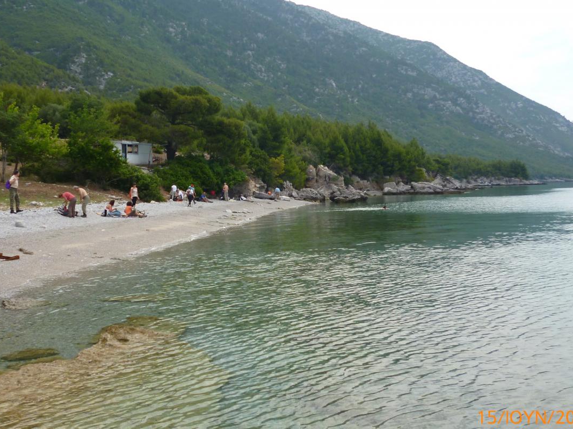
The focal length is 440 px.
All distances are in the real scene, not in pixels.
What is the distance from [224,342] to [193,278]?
8013 mm

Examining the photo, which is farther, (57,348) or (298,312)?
(298,312)

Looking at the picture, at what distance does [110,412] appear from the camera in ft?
27.3

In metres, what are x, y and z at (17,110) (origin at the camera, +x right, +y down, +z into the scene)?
(-24.62, -9.56, 41.50)

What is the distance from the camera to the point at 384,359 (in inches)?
430

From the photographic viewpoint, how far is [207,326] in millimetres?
13294

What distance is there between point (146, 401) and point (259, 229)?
31.5 m

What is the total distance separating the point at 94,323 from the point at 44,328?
4.21 feet

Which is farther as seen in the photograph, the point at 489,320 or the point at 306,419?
the point at 489,320

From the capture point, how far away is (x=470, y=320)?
14.0 m

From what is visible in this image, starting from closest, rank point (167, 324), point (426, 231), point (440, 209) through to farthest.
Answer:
point (167, 324) < point (426, 231) < point (440, 209)

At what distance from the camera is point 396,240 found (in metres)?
32.7

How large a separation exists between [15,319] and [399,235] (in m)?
28.3

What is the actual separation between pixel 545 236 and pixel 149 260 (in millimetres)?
29892

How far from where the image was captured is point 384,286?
1840 centimetres

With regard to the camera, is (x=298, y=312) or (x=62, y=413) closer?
(x=62, y=413)

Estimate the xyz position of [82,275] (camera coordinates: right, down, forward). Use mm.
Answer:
(-8842, 2645, 19568)

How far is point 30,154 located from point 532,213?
57.9 metres

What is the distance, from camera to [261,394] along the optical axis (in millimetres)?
9183

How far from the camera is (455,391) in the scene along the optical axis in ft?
30.2

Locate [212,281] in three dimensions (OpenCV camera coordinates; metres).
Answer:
(-3.16, 2.88, 19.27)

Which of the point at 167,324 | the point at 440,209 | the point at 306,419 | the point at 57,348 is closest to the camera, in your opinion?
the point at 306,419

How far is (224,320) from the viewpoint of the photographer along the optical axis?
13907 millimetres
